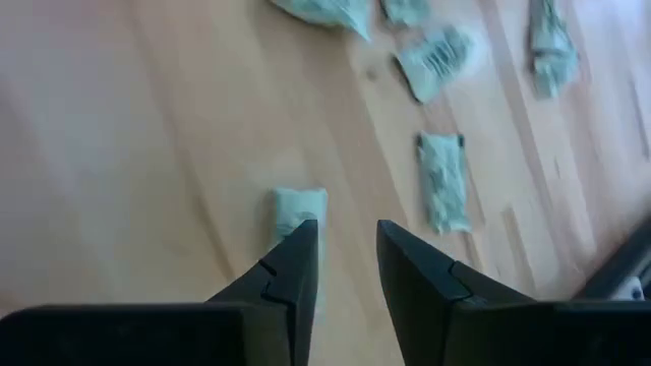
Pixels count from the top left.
how far left-right is the pale green paper packet @ (441, 153) relative to the hand
Measure in inches.

2.2 right

Up-down offset from the TCP line to the pale green paper packet @ (441, 153), per the wrist camera, in inches?

0.2 up

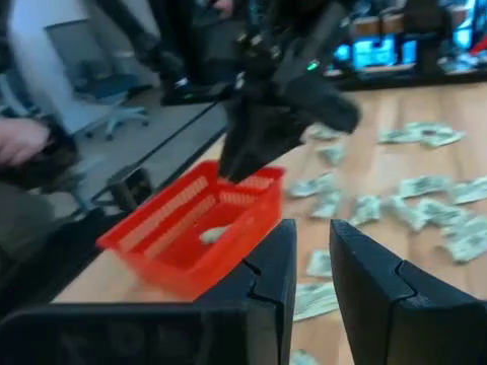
how far left-right is the red basket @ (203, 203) relative to the hand
Measure in inches.

4.3 left

